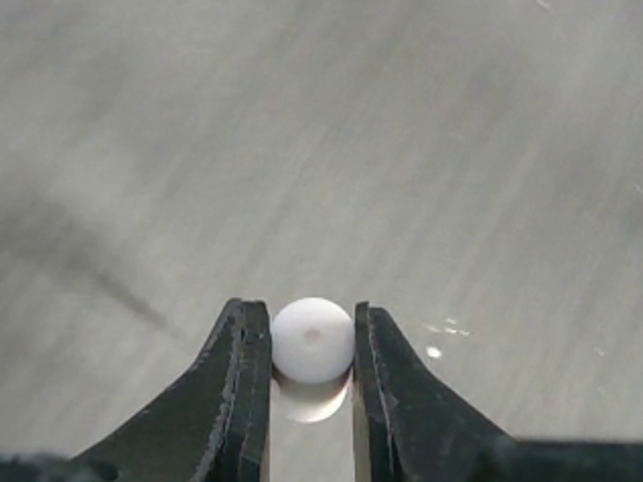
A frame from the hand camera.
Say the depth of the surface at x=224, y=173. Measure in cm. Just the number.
24.9

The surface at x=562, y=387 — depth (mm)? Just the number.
344

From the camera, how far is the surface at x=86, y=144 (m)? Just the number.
0.225

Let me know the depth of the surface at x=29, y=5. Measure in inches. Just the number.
8.4

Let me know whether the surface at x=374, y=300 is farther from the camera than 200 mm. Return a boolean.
true

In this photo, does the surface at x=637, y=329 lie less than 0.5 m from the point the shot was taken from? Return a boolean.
true

